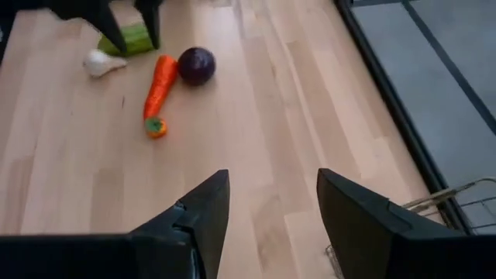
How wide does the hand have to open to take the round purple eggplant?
68mm

